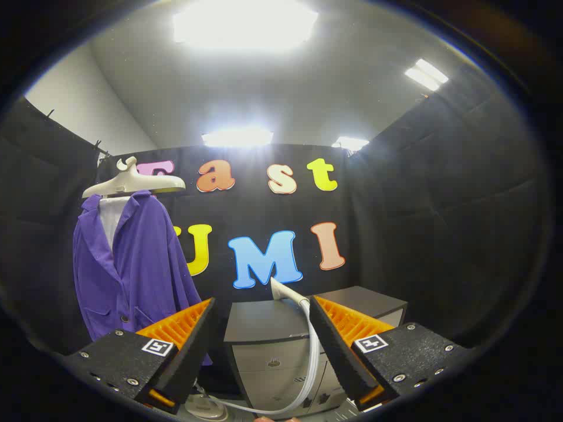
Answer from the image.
Relative to the camera, pixel 358,178 sits at a depth of 119.0 centimeters.
In camera coordinates, the purple jacket at pixel 132,269 has a depth of 33.0 centimeters.
Measured in 3D, the distance from the low cabinet at pixel 267,346 to the purple jacket at pixel 132,269 is 37.4 centimeters.
The low cabinet at pixel 267,346 lies at roughly 32.7 centimeters from the camera.
The distance between the camera and pixel 180,143 comes out to 329.2 centimeters.
By my estimate, pixel 209,135 is 300.7 centimeters from the camera.
From where the picture was taken, pixel 375,245 is about 97.0 centimeters away.
Along the camera's viewing axis, pixel 150,323 is 29.1 centimeters out.
